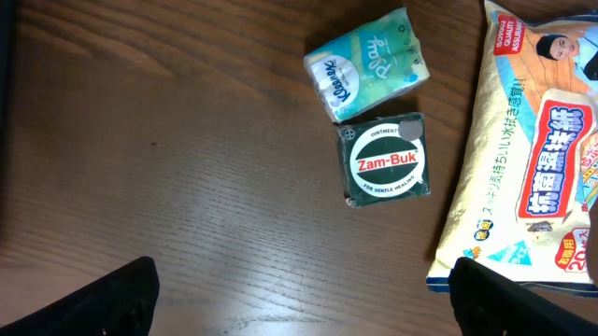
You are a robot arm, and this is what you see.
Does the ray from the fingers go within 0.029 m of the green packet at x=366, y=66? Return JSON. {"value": false}
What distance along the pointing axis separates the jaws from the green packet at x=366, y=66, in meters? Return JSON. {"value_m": 0.142}
